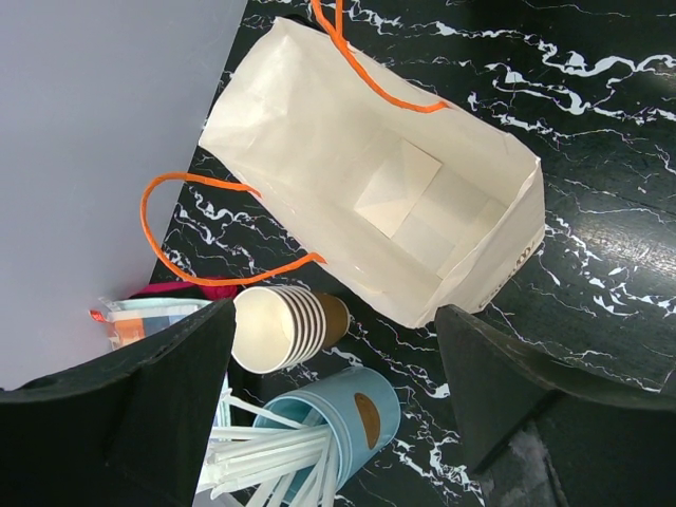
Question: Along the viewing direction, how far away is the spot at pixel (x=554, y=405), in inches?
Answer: 2.8 inches.

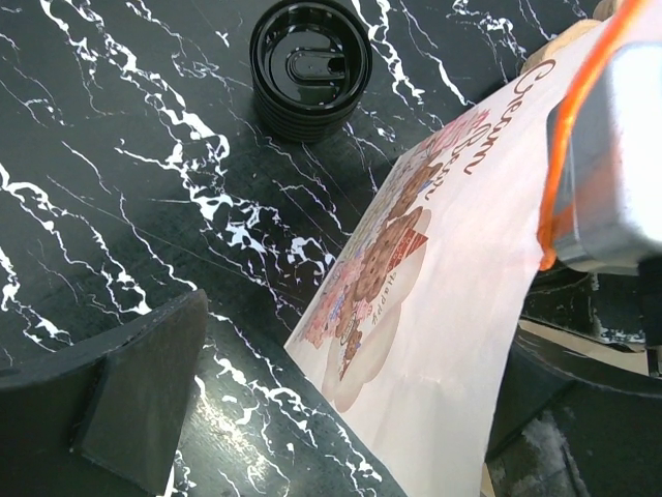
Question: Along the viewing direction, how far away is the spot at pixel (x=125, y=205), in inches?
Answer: 12.9 inches.

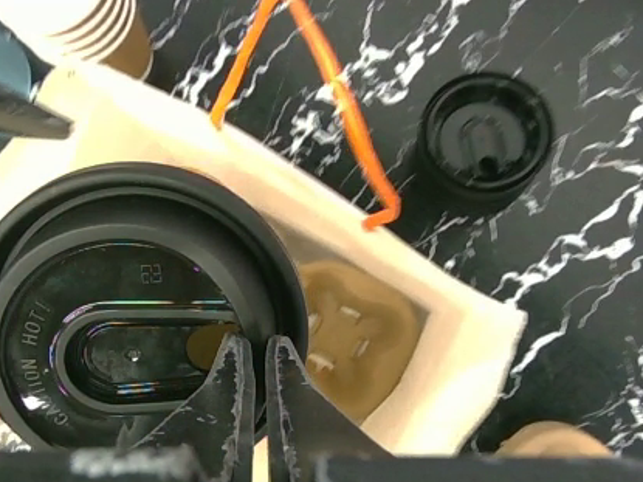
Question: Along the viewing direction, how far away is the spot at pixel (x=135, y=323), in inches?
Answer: 5.5 inches.

